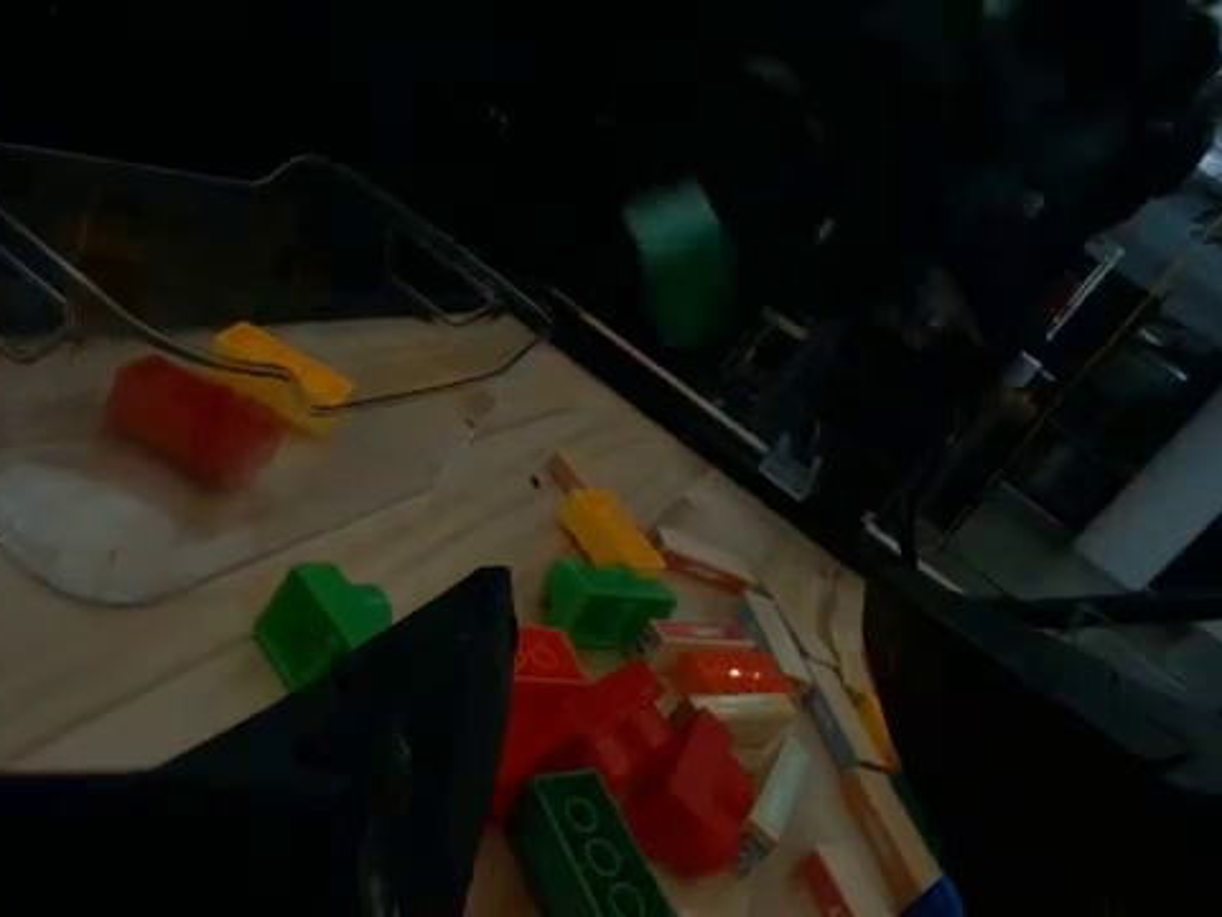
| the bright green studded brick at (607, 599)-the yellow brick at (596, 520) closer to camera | bright green studded brick |
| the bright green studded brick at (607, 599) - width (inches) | 1.6 |
